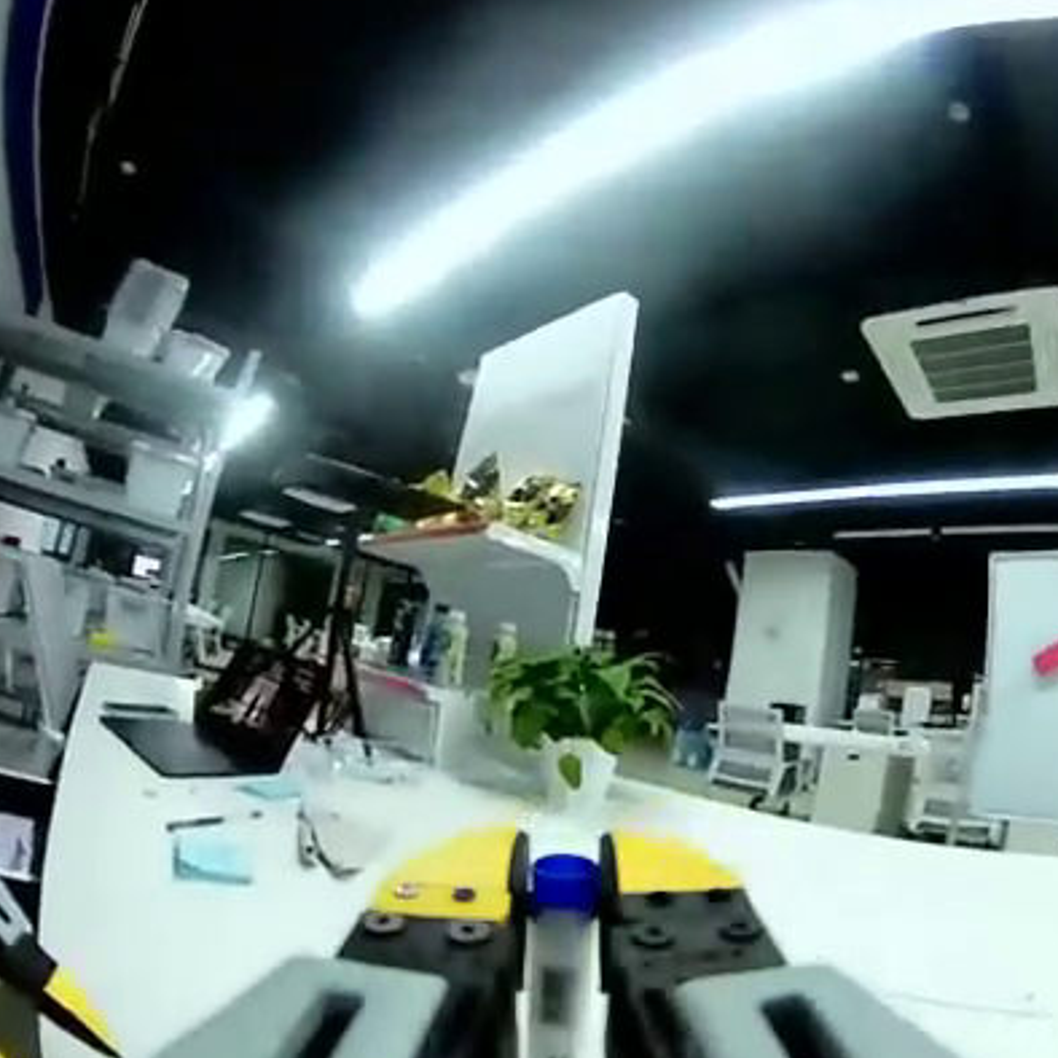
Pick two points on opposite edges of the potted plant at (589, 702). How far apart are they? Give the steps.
Physical size: about 29.0 cm
Edge pixels: (528, 747), (650, 659)
Apparent size = sqrt((650 - 528)^2 + (747 - 659)^2) = 150 px
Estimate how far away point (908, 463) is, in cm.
335.4
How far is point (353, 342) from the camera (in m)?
3.347
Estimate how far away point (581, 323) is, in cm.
166.7
